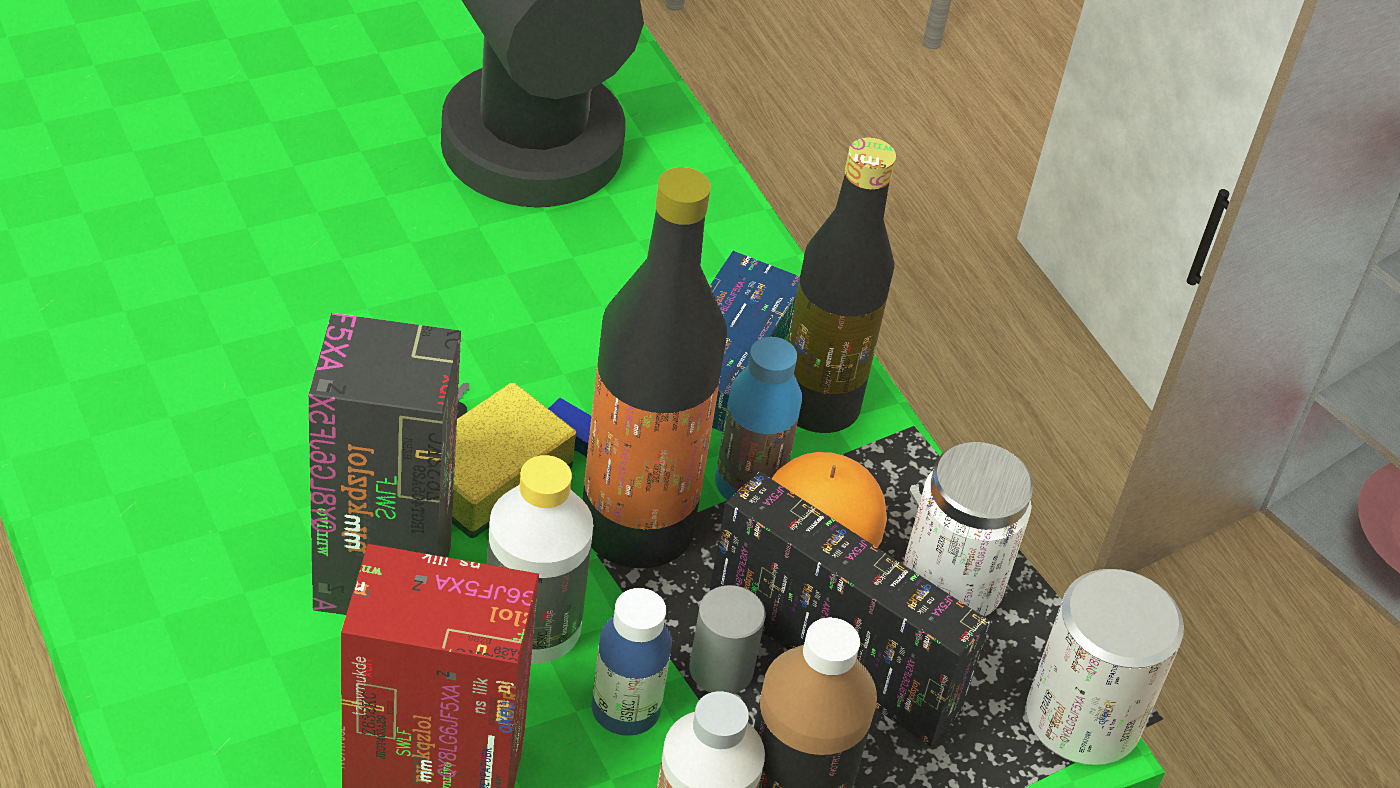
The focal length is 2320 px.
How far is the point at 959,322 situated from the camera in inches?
117.74

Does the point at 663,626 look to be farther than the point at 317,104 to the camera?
No

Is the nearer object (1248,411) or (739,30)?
(1248,411)

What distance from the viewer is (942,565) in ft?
4.806

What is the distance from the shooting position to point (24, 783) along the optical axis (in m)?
2.376

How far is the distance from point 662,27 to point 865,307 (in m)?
1.887

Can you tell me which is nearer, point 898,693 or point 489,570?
point 489,570

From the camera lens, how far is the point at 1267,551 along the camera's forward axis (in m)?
2.779

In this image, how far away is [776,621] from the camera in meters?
1.465

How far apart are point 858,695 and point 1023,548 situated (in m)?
1.471

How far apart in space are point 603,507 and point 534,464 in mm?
120

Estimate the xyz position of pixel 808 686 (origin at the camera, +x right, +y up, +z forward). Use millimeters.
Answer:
(60, -163, 1290)

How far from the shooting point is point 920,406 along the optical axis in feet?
9.451

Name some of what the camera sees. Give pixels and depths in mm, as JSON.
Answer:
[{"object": "bottle", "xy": [632, 664], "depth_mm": 1367}, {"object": "jar", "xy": [971, 523], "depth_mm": 1432}]

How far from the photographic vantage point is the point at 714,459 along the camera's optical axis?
158.0 centimetres

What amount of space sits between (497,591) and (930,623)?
0.901ft

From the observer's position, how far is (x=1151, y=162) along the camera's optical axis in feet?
9.112

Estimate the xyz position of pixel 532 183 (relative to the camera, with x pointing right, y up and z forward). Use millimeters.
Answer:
(-124, 155, 1710)
